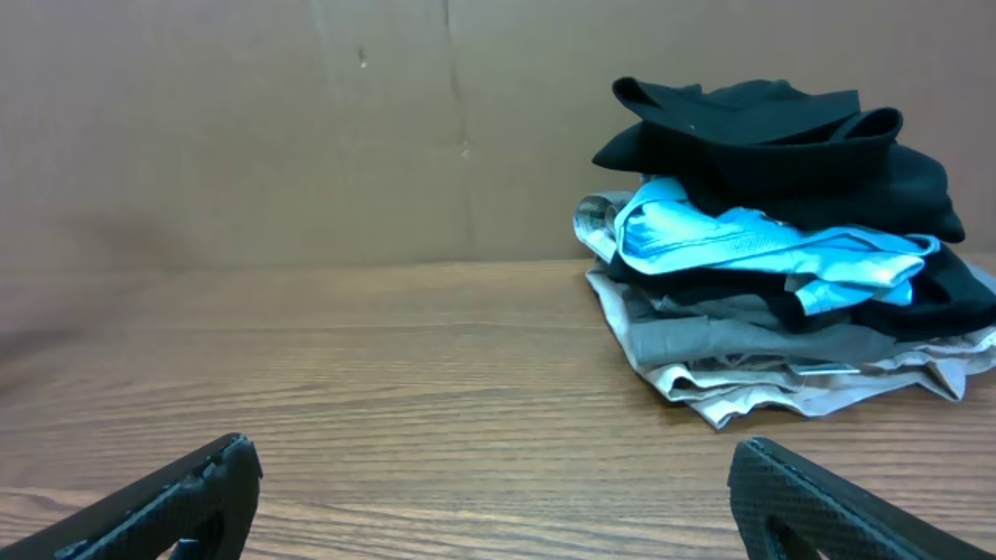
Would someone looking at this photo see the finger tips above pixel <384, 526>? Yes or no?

yes

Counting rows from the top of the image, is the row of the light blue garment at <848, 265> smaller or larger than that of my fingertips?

smaller

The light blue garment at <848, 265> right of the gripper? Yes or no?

yes

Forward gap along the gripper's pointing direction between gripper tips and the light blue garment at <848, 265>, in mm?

222 mm

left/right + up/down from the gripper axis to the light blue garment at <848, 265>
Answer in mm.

right by 223 mm; down by 53 mm

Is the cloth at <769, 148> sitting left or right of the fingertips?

right

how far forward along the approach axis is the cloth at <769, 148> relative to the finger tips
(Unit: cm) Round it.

23 cm

